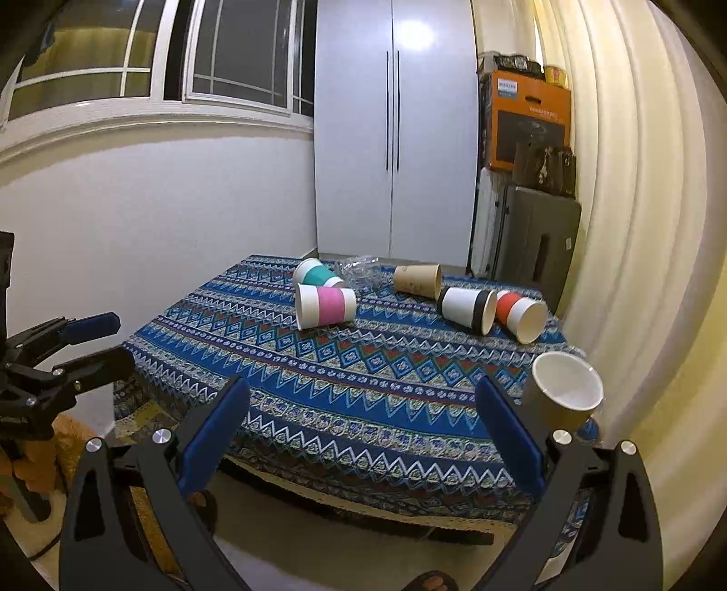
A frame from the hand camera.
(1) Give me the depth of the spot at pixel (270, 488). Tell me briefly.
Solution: About 0.56 metres.
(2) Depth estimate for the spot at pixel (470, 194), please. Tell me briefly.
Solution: Maybe 1.47 metres.
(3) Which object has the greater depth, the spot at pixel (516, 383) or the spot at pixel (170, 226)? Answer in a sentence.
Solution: My answer is the spot at pixel (170, 226).
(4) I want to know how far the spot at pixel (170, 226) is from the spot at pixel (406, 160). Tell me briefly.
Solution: Approximately 1.30 metres.
